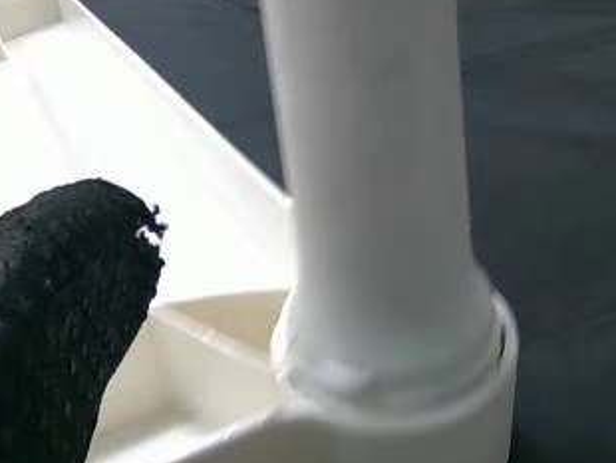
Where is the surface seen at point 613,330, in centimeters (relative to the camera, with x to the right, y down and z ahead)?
(7.9, 2.5, 21.1)

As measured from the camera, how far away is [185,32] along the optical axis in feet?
1.491

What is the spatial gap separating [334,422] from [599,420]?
0.066 meters

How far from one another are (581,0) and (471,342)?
0.350 metres

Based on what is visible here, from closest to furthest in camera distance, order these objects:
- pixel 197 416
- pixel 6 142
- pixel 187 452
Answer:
pixel 187 452
pixel 197 416
pixel 6 142

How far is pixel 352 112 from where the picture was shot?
0.430 ft

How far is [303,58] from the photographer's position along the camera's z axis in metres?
0.130

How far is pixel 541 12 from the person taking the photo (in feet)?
1.435

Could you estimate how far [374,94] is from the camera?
12.9cm

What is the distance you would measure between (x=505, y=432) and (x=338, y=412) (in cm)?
3.6

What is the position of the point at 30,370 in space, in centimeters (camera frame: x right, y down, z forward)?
(-2.3, 1.1, 6.9)

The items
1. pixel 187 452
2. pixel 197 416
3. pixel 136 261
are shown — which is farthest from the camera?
pixel 197 416

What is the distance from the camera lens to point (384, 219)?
142mm

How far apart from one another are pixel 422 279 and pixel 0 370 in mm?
96

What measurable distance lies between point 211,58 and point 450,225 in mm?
282

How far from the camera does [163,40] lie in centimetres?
44.4

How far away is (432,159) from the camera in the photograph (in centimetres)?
13.8

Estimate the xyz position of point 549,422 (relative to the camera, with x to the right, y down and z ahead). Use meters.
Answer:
(0.055, 0.043, 0.188)

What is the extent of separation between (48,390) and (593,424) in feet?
0.478

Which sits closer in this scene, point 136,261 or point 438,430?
point 136,261

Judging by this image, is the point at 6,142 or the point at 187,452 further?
the point at 6,142

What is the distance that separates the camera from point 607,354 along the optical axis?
204mm

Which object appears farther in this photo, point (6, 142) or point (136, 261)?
point (6, 142)
